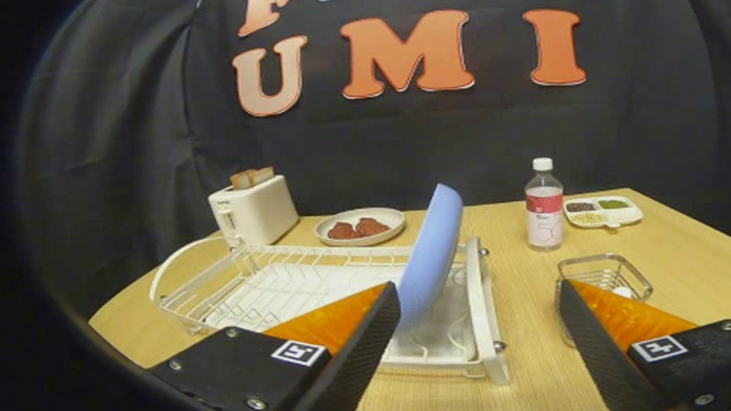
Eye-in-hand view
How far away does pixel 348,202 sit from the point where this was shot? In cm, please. ~87cm.
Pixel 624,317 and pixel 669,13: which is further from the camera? Pixel 669,13.
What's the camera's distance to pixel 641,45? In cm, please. ~49cm.
